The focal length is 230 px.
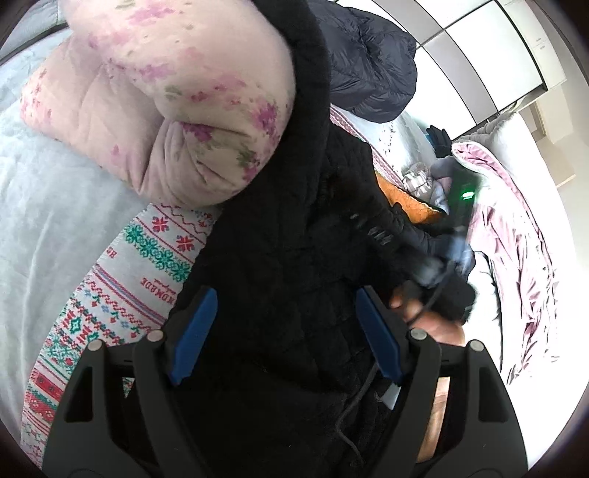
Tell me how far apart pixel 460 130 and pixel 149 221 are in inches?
93.10

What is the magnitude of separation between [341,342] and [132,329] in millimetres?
192

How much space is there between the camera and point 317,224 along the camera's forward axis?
0.682 ft

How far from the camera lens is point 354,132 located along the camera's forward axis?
440 millimetres

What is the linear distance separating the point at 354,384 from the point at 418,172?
1.844 ft

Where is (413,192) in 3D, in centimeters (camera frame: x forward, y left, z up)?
(50.6, -31.0, 10.9)

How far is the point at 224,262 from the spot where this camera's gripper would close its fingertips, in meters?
0.06

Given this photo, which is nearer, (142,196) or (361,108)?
(142,196)

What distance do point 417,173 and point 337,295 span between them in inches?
19.66

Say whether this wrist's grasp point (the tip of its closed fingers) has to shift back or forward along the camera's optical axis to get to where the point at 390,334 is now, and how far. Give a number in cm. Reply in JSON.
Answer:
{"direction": "back", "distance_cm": 5.4}

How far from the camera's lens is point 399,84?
1.361 ft

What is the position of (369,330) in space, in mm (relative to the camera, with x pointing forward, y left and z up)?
(96, -37, -45)

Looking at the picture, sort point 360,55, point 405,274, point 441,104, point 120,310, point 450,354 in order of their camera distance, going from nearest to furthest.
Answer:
1. point 450,354
2. point 120,310
3. point 405,274
4. point 360,55
5. point 441,104

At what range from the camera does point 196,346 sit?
0.08 metres

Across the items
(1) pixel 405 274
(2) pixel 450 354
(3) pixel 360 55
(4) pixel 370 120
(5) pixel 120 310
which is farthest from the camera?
(4) pixel 370 120

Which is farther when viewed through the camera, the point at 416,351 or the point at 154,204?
the point at 154,204

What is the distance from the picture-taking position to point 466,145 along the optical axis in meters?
0.39

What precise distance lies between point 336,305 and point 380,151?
0.42 meters

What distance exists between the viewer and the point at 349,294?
23.6 centimetres

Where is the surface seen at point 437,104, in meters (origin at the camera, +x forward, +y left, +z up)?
(1.444, -1.305, 1.161)

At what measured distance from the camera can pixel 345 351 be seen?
0.21 metres

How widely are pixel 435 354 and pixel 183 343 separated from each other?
0.09 m

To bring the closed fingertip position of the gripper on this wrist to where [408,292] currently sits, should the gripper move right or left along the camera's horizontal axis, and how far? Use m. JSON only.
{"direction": "right", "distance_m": 0.101}

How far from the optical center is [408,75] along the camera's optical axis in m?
0.41

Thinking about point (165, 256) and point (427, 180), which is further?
point (427, 180)

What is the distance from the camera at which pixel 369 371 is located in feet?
0.71

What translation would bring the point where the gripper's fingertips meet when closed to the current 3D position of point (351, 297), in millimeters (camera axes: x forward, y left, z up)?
(106, -67, -33)
